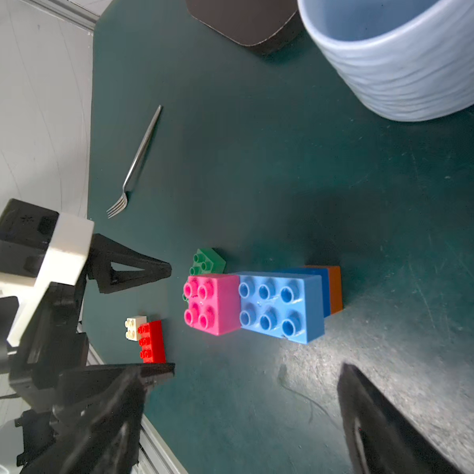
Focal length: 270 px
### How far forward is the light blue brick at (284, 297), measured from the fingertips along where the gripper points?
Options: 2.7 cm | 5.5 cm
5.5 cm

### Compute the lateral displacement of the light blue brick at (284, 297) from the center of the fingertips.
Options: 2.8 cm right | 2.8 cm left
2.8 cm right

